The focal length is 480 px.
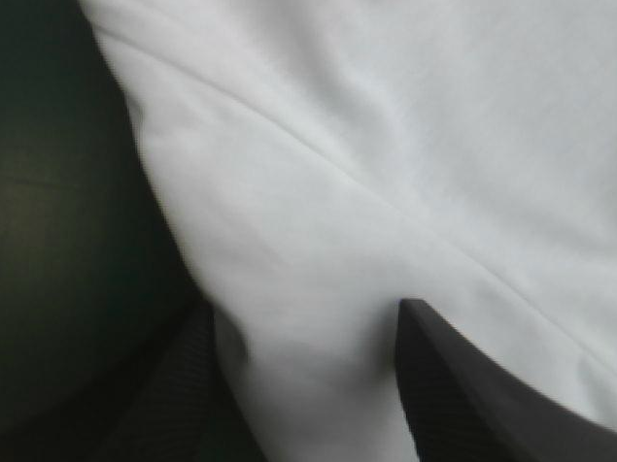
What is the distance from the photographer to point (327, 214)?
11.5cm

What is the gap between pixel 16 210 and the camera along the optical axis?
11.8cm

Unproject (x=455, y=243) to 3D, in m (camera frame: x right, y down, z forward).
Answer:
(0.039, 0.003, 0.129)

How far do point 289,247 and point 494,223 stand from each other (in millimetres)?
64

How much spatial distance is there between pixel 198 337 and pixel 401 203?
0.197ft

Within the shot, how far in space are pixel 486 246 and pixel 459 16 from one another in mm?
64

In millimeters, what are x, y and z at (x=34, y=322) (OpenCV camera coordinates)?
(-69, 23, 124)

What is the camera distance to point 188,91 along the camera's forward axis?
4.11 inches

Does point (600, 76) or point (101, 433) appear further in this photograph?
point (600, 76)

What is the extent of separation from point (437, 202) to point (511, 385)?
5.9 cm

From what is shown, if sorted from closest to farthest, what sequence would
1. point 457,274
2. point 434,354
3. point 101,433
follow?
point 101,433, point 434,354, point 457,274

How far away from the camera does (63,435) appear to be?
0.065 metres

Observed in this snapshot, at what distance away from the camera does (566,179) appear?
0.140m

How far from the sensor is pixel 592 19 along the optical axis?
0.135 meters

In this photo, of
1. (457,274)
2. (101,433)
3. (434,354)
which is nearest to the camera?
(101,433)

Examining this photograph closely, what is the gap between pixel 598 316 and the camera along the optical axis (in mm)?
148

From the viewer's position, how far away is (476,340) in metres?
0.137

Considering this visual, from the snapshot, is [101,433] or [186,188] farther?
[186,188]

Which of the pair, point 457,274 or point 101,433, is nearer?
point 101,433

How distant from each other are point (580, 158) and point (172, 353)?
12.3 cm

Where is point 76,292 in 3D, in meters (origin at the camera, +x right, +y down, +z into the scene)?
(-0.059, 0.016, 0.124)

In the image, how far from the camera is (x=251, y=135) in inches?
4.31
